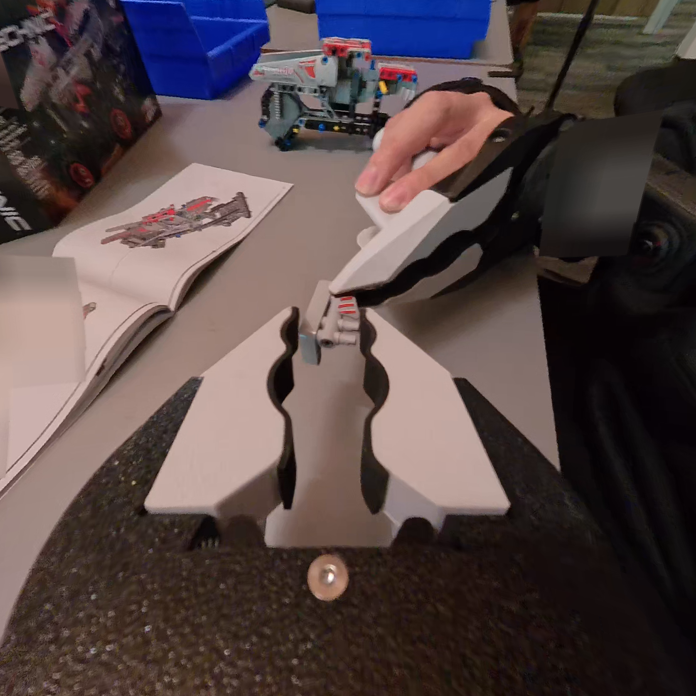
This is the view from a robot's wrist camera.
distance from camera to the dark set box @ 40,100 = 0.271 m
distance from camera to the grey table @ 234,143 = 0.401 m
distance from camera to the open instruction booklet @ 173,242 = 0.273 m
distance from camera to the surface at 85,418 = 0.190 m
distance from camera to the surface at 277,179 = 0.352 m
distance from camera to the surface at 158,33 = 0.420 m
